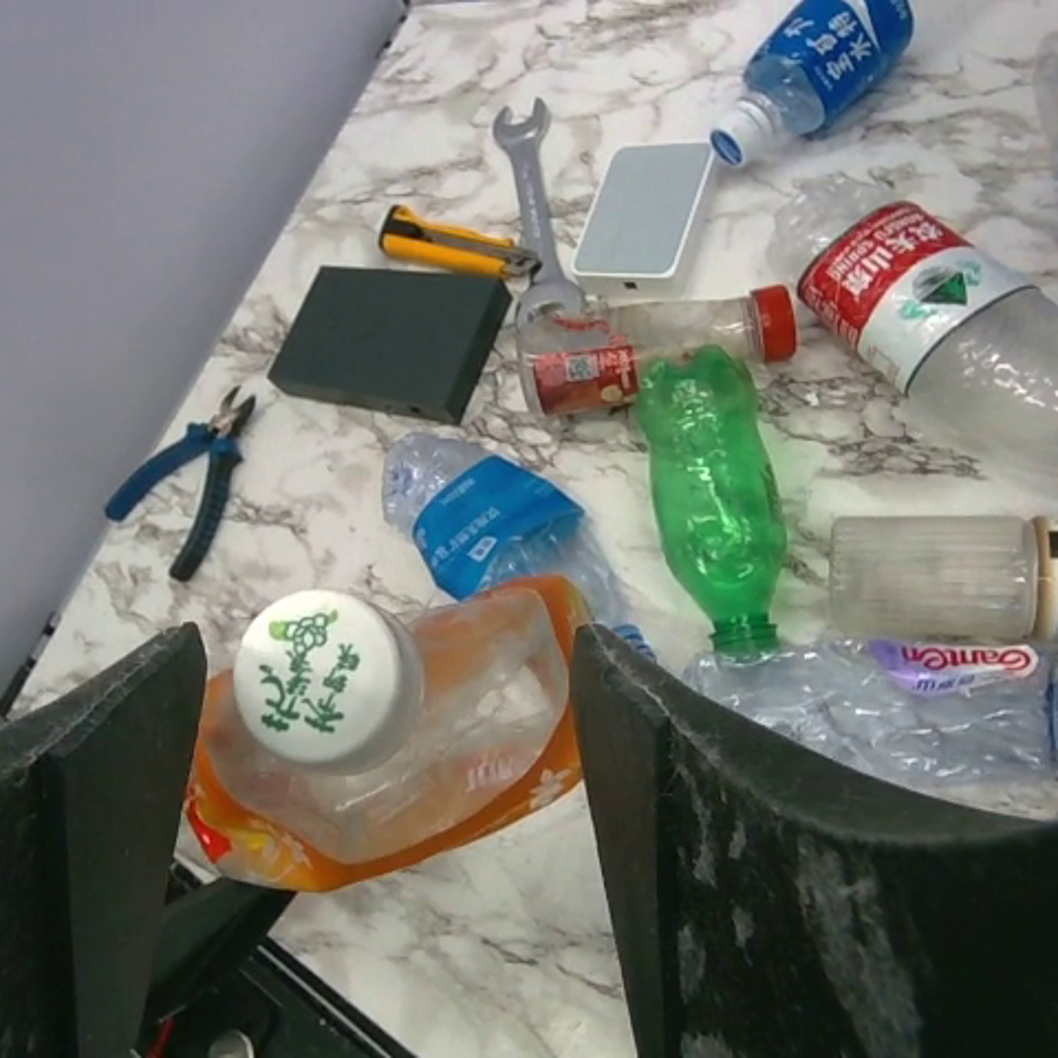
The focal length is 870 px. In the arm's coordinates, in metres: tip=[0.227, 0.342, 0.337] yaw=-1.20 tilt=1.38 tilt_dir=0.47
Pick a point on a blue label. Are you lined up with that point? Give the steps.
Blue label: pixel (494, 505)
Spot straight below the gripper: (383, 648)
Error right in the image ≈ -0.085 m, ignoring height (the point only appears right of the landing spot because of the viewpoint)
Error up in the image ≈ 0.192 m
Image right, in the arm's axes = (cos(yaw), sin(yaw)) = (cos(-1.20), sin(-1.20)) = (0.362, -0.932)
Image up, in the arm's axes = (-sin(yaw), cos(yaw)) = (0.932, 0.362)
Move = error right · image right + error up · image up = -0.085 · (0.362, -0.932) + 0.192 · (0.932, 0.362) = (0.148, 0.149) m
New position = tip + move = (0.227, 0.342) + (0.148, 0.149) = (0.375, 0.491) m
Distance to move = √(0.148² + 0.149²) = 0.210 m
Lined up (within 0.02 m)? 0.210 ≥ 0.02, so no
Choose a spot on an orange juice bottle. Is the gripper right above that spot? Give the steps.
Orange juice bottle: pixel (373, 739)
Spot straight below the gripper: (383, 648)
Error right in the image ≈ 0.002 m
Error up in the image ≈ -0.018 m
Image right, in the arm's axes = (cos(yaw), sin(yaw)) = (cos(-1.20), sin(-1.20)) = (0.362, -0.932)
Image up, in the arm's axes = (-sin(yaw), cos(yaw)) = (0.932, 0.362)
Move = error right · image right + error up · image up = 0.002 · (0.362, -0.932) + (-0.018) · (0.932, 0.362) = (-0.016, -0.008) m
New position = tip + move = (0.227, 0.342) + (-0.016, -0.008) = (0.211, 0.334) m
Distance to move = √((-0.016)² + (-0.008)²) = 0.018 m
Lined up (within 0.02 m)? 0.018 < 0.02, so yes
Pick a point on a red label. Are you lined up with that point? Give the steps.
Red label: pixel (854, 274)
Spot straight below the gripper: (383, 648)
Error right in the image ≈ 0.120 m
Error up in the image ≈ 0.259 m
Image right, in the arm's axes = (cos(yaw), sin(yaw)) = (cos(-1.20), sin(-1.20)) = (0.362, -0.932)
Image up, in the arm's axes = (-sin(yaw), cos(yaw)) = (0.932, 0.362)
Move = error right · image right + error up · image up = 0.120 · (0.362, -0.932) + 0.259 · (0.932, 0.362) = (0.285, -0.018) m
New position = tip + move = (0.227, 0.342) + (0.285, -0.018) = (0.512, 0.324) m
Distance to move = √(0.285² + (-0.018)²) = 0.286 m
Lined up (within 0.02 m)? 0.286 ≥ 0.02, so no
